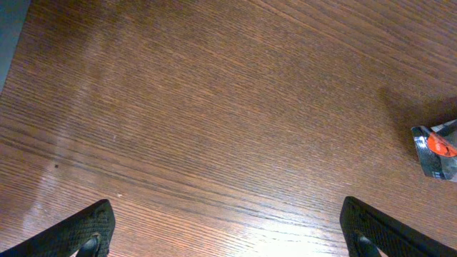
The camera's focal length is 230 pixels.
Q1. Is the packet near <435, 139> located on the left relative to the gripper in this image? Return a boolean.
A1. false

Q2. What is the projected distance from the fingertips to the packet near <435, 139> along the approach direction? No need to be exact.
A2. 89 mm

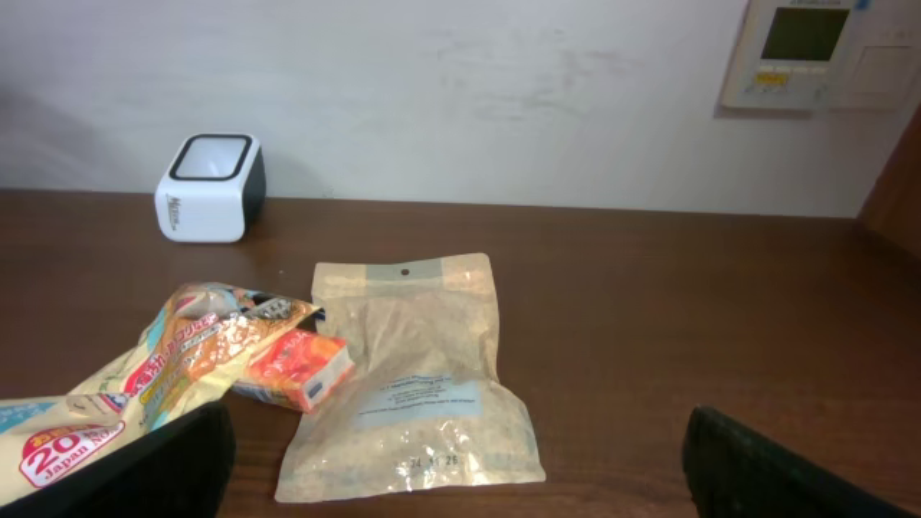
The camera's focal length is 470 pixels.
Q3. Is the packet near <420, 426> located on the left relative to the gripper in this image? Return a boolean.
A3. true

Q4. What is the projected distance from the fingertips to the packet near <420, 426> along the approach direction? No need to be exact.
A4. 128 mm

